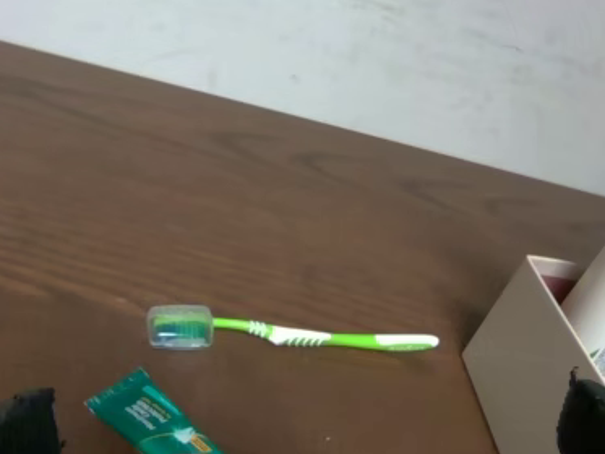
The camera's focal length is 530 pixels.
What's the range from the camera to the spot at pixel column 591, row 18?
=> 549 millimetres
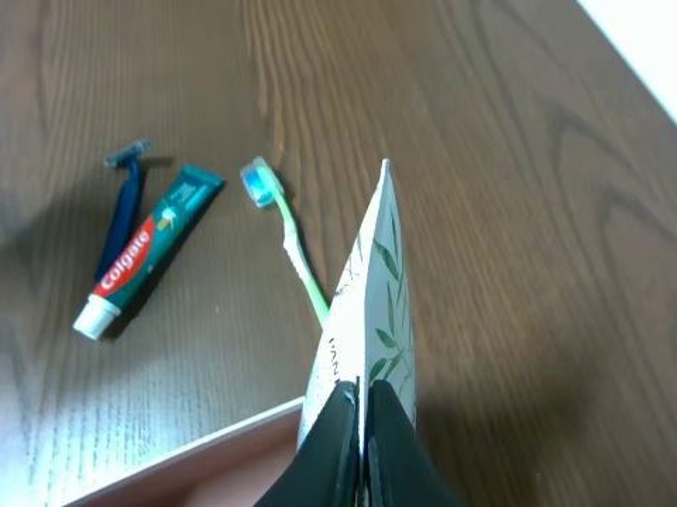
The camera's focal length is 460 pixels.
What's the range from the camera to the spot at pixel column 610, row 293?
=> 315 millimetres
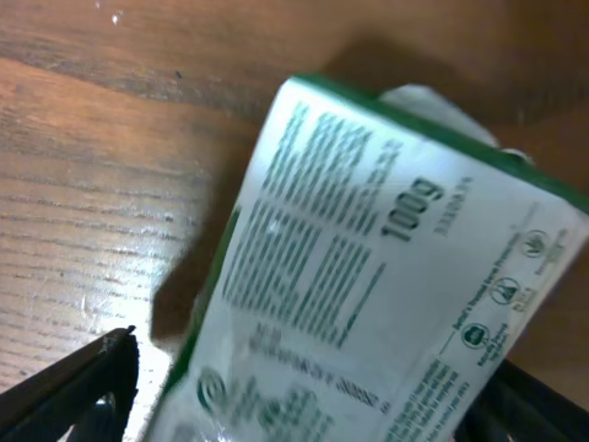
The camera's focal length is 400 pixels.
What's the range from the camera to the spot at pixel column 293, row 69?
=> 89 millimetres
